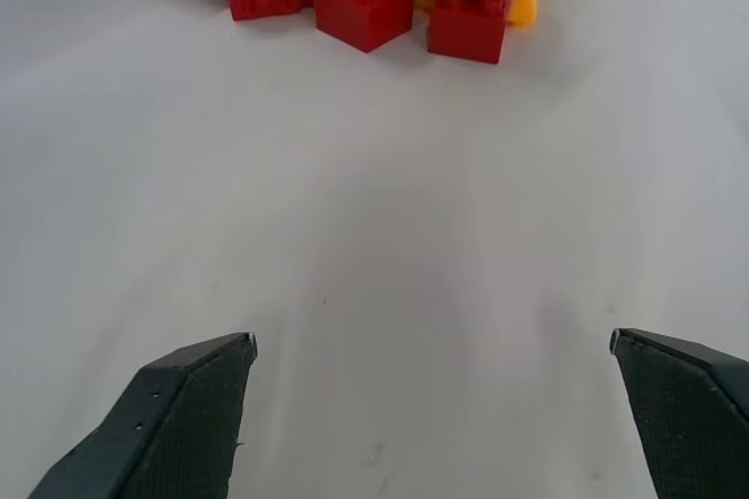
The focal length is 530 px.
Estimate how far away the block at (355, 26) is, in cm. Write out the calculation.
Physical size ~ 4.3 cm
Endpoints: (317, 26), (411, 26)
Apparent size = 411 - 317 = 94 px
Distance = focal length * physical size / apparent size = 530 * 4.3 / 94 = 24.2 cm
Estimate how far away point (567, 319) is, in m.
0.15
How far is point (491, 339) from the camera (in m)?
0.15
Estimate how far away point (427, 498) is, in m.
0.12
